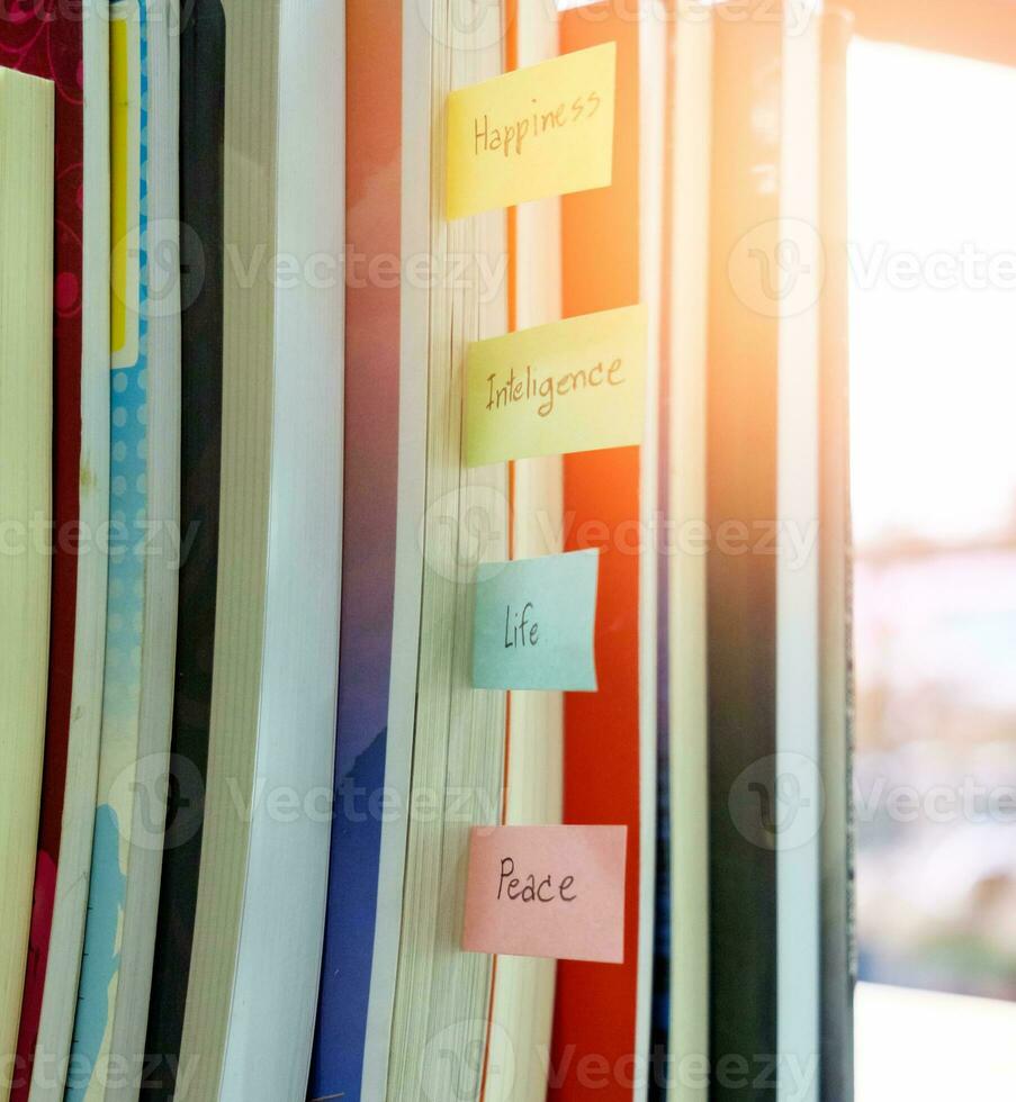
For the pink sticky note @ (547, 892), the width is 0.041 m.
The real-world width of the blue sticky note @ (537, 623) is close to 0.039 m.
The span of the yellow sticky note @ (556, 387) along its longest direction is 0.050 m.
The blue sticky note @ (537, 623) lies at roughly 0.433 m from the camera.
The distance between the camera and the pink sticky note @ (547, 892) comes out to 0.438 m.
